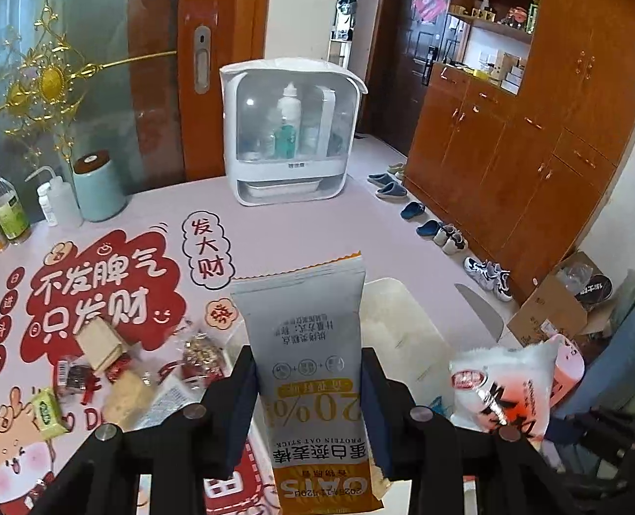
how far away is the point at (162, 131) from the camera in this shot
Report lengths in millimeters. 607 mm.
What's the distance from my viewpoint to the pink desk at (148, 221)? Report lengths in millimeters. 558 mm.
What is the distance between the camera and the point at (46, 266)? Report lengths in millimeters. 429 mm.
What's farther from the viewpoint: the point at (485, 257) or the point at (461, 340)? The point at (485, 257).
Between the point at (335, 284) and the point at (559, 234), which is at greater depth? The point at (559, 234).
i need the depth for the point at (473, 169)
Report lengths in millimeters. 1697 mm.
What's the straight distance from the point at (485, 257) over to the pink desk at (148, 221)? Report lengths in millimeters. 1866 mm.
